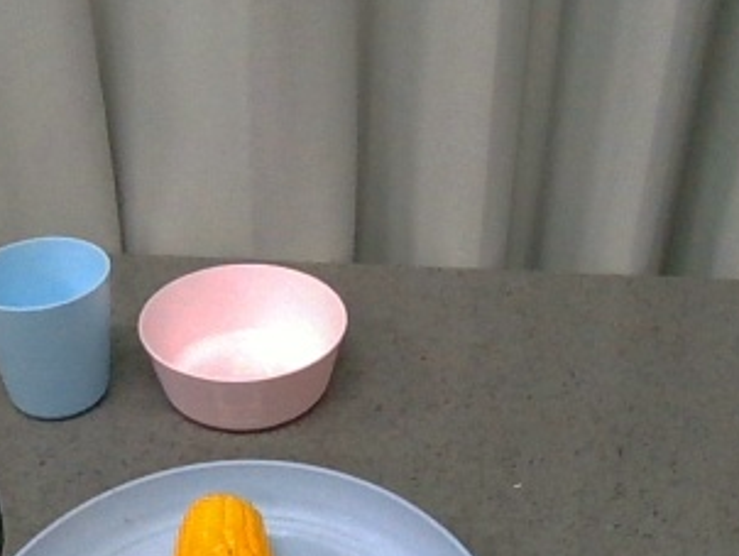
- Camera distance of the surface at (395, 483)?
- It's 51.2cm away.
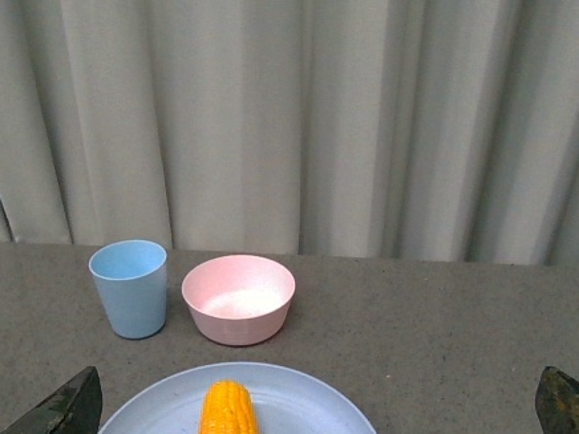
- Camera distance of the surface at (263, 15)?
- It's 57.6cm away.
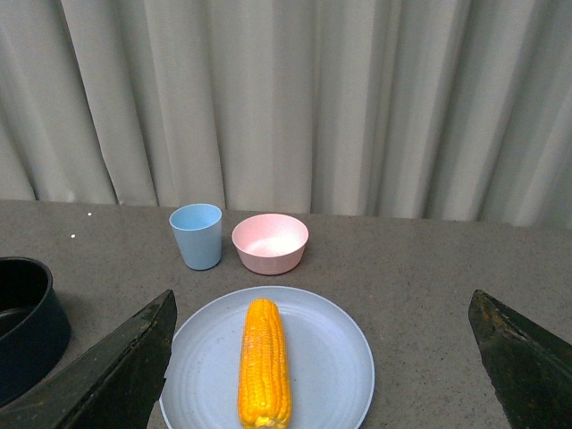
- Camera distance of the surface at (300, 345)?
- It's 42.2cm away.
